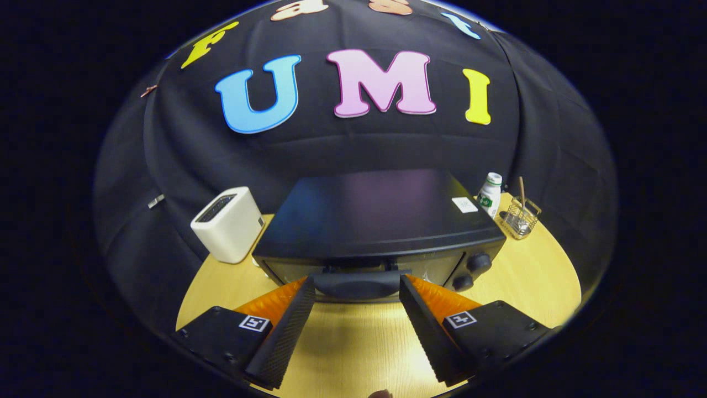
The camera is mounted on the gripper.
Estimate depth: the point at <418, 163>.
Around 0.725 metres.
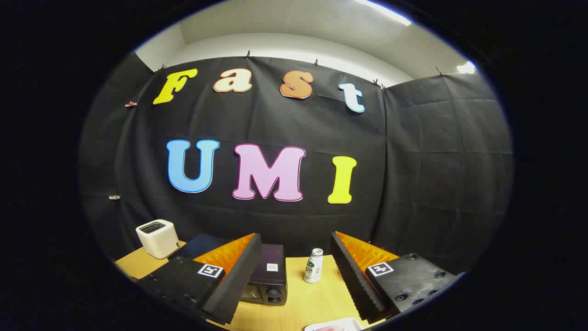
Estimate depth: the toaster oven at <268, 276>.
Around 0.294 metres.
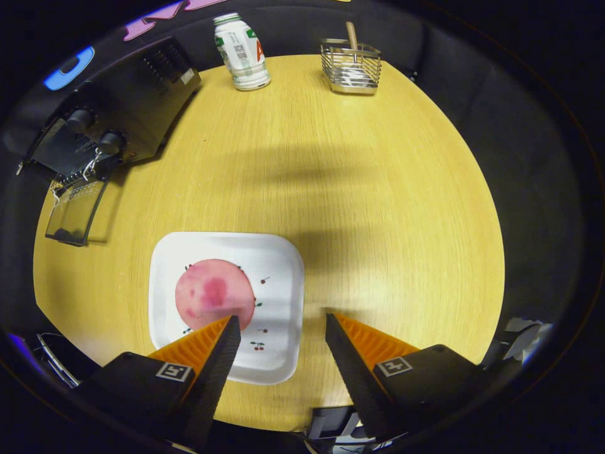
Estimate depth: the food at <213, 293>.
Around 0.170 metres.
